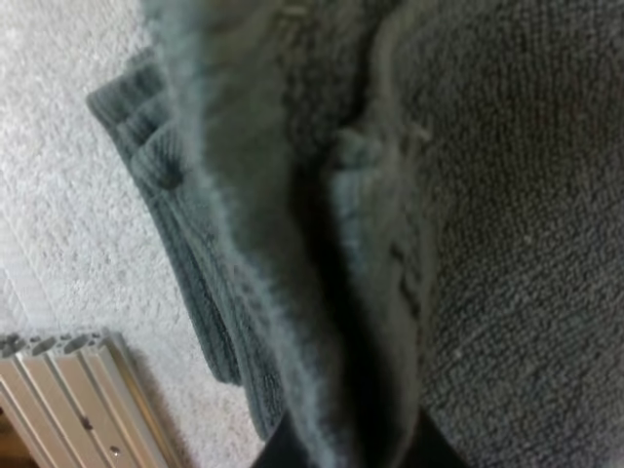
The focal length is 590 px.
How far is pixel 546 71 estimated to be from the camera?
4.62 inches

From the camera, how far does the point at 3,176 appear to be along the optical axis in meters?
0.203

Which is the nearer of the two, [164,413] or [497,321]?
[497,321]

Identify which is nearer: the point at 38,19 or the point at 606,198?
the point at 606,198

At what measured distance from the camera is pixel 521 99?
0.121 m

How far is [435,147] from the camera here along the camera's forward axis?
12.5cm

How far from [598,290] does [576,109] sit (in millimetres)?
43

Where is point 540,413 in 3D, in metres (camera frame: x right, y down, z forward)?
(0.056, 0.044, 0.155)

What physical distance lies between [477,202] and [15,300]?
194 mm

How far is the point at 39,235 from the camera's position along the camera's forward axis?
215mm

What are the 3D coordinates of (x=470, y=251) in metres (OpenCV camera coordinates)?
(0.034, 0.001, 0.138)

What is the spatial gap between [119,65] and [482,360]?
0.116 metres

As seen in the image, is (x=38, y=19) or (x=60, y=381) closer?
(x=38, y=19)

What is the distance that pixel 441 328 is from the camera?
0.148 m

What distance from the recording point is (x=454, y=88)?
12.1cm

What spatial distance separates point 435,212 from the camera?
0.430 ft

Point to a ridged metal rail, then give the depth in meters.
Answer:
(69, 390), 0.226 meters
